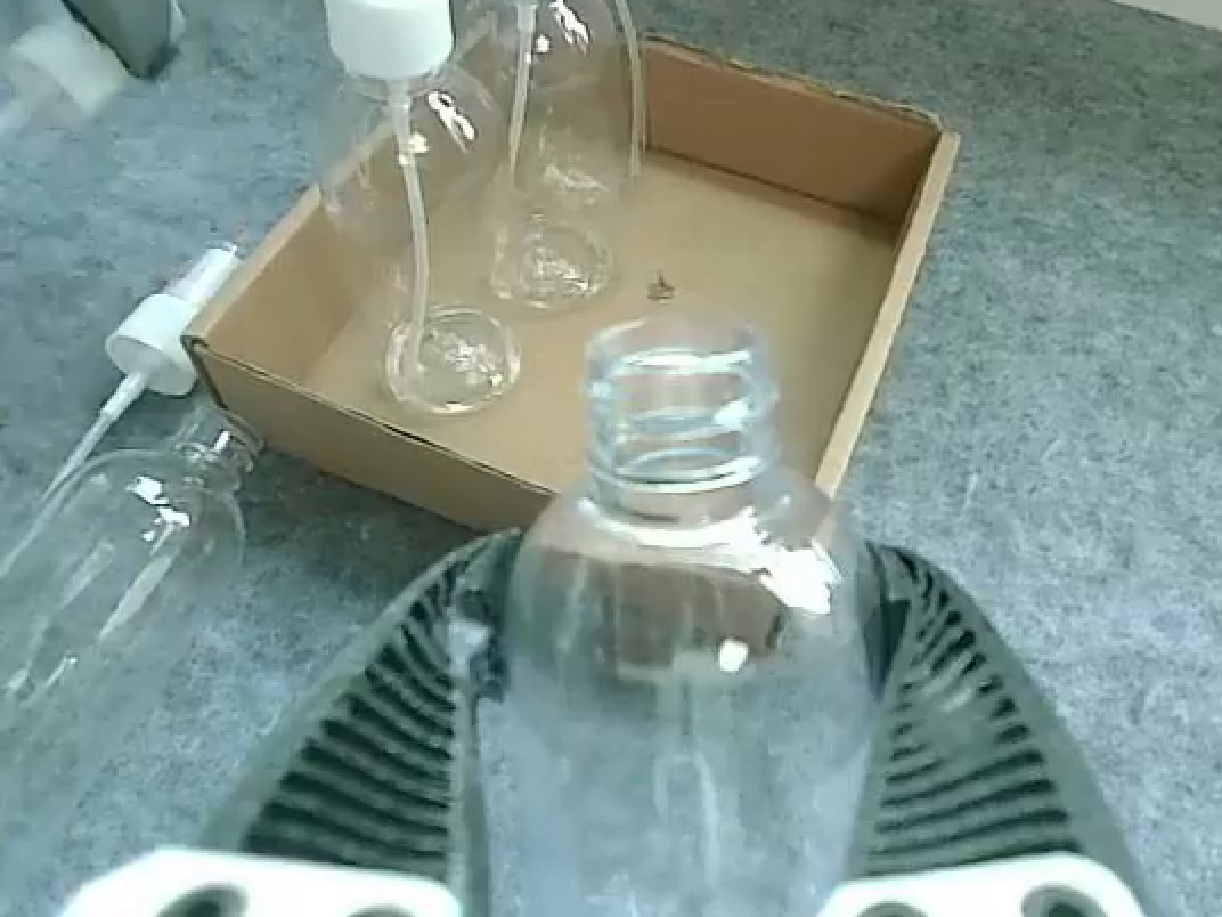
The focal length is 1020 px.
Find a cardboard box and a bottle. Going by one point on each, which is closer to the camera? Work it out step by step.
Cardboard box: at (785, 204), depth ≈ 33.1 cm
Bottle: at (411, 135), depth ≈ 21.0 cm
Depths: 21.0 < 33.1
Closer to the camera: bottle
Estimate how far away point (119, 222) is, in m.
0.306
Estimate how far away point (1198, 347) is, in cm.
31.1
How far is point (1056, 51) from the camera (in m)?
0.395
